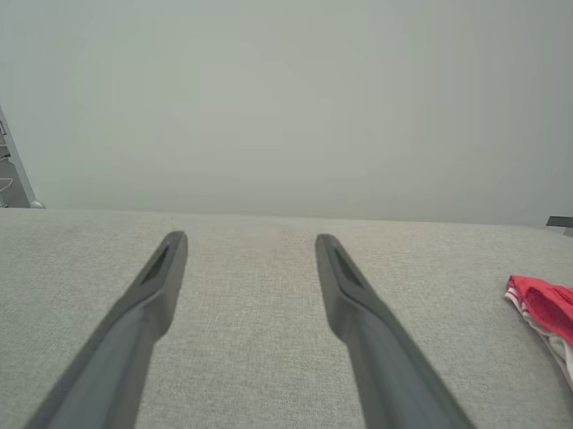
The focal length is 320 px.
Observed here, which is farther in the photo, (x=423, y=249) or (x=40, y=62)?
(x=40, y=62)

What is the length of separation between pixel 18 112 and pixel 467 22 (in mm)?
770

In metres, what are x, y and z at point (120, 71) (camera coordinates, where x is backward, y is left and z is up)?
(-0.514, 0.282, 0.246)

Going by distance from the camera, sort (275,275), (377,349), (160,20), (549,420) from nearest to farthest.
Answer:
(377,349) < (549,420) < (275,275) < (160,20)

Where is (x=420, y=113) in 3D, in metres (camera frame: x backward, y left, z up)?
(-0.548, -0.211, 0.161)

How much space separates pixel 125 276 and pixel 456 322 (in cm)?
30.2

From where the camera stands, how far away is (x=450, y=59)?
51.2 cm

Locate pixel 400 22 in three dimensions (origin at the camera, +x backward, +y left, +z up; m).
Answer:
(-0.489, -0.164, 0.279)

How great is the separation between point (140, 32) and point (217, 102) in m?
0.165

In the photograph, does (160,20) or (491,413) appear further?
(160,20)

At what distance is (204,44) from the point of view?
1.636 feet

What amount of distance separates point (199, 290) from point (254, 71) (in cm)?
37.5

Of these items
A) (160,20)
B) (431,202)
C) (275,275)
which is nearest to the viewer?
(275,275)

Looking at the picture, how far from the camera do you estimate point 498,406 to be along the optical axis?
222 mm

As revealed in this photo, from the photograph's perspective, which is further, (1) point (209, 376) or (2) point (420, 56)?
(2) point (420, 56)

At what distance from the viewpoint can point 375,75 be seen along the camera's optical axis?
1.709ft

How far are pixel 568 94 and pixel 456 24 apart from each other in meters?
0.210

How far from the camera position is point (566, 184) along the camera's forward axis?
0.605 m

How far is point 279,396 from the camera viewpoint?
21.6cm

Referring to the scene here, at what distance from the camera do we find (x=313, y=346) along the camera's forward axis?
252mm

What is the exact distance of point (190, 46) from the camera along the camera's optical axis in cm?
50.0

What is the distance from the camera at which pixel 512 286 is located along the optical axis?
1.048 ft

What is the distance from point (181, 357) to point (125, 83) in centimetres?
48.5
